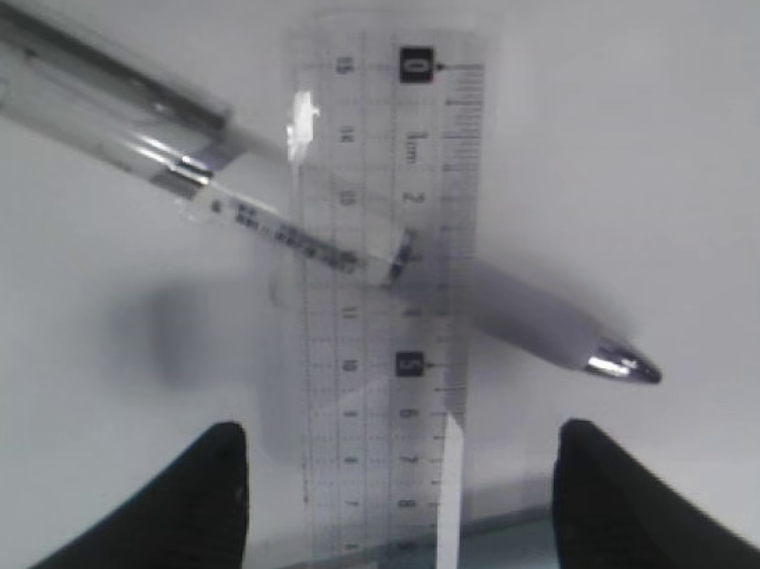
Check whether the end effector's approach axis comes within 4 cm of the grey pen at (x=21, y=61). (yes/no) no
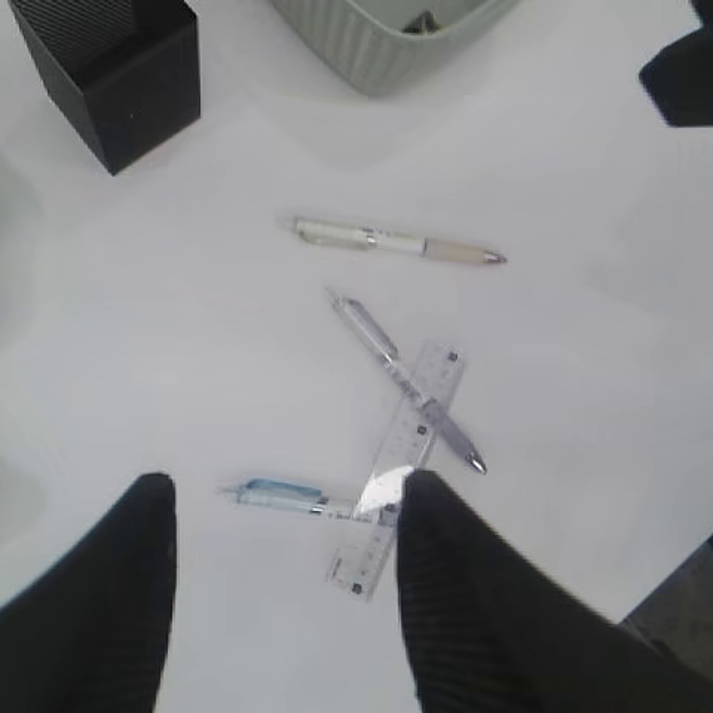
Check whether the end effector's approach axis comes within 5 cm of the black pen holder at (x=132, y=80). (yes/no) no
